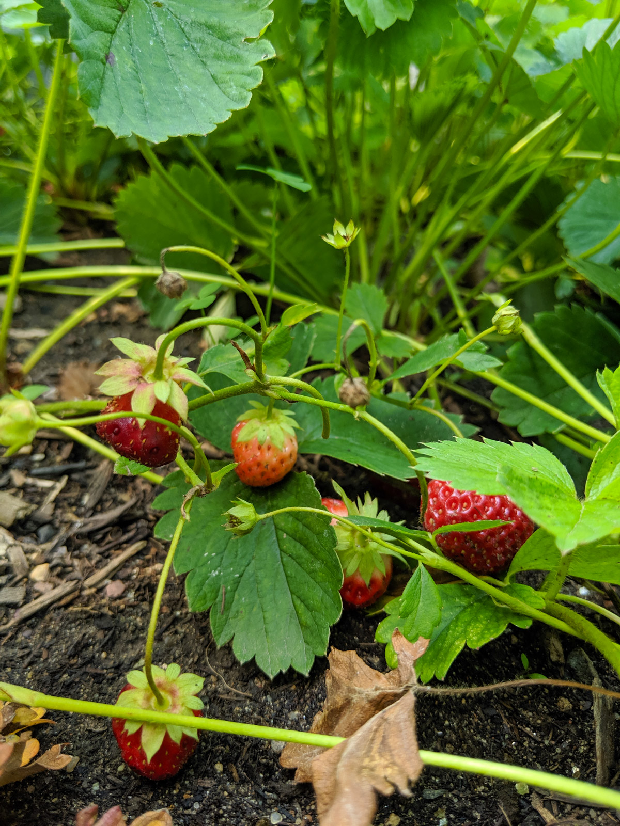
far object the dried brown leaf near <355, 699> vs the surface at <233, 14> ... surface at <233, 14>
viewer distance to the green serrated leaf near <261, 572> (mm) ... 201
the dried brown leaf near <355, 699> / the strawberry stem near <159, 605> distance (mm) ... 52
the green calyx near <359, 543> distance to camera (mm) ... 197
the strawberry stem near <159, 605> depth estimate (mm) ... 182
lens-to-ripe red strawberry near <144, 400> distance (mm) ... 164
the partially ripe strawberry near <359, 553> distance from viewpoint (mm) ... 196
